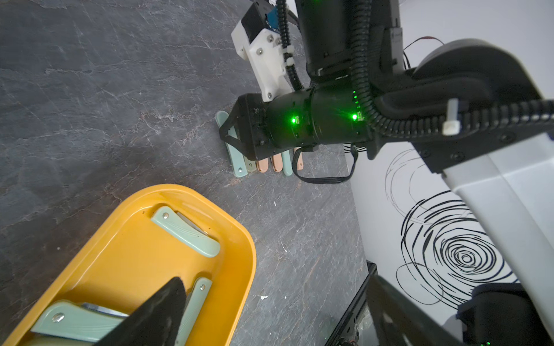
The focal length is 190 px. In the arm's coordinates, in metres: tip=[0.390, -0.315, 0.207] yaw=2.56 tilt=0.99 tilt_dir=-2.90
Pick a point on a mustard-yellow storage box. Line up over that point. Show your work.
Mustard-yellow storage box: pixel (135, 248)
Spot straight below the gripper: (157, 244)
Error right in the picture ≈ -0.021 m
Error up in the picture ≈ -0.002 m
Picture right, in the arm's axes = (cos(yaw), sin(yaw)) = (cos(2.56), sin(2.56)) = (-0.836, 0.549)
Picture up, in the arm's axes = (-sin(yaw), cos(yaw)) = (-0.549, -0.836)
Move = error right * picture right + error up * picture up = -0.021 * (-0.836, 0.549) + (-0.002) * (-0.549, -0.836) = (0.019, -0.010) m
Target = tip + move = (0.390, -0.315) + (0.019, -0.010) = (0.409, -0.325) m
Length of the move = sqrt(0.019^2 + (-0.010)^2) = 0.021 m
Lined up before moving (within 0.02 m)? 0.021 >= 0.02, so no
